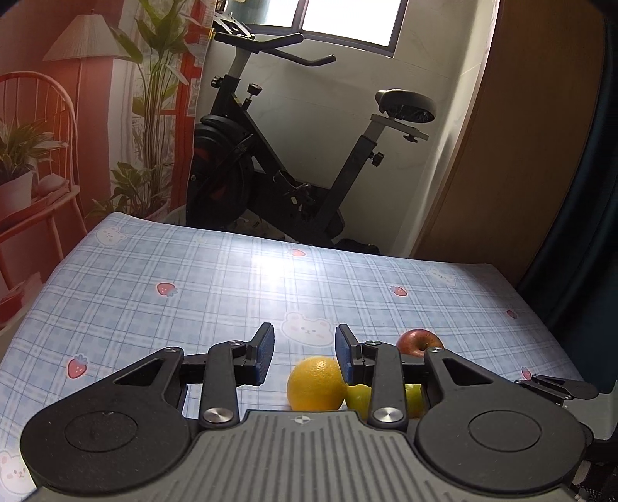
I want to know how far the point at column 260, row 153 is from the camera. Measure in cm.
106.6 cm.
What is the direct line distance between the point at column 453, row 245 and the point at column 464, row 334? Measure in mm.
315 mm.
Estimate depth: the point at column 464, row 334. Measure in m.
0.383 m.
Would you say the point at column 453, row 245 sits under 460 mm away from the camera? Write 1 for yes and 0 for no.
0
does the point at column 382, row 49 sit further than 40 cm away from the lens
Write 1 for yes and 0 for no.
1
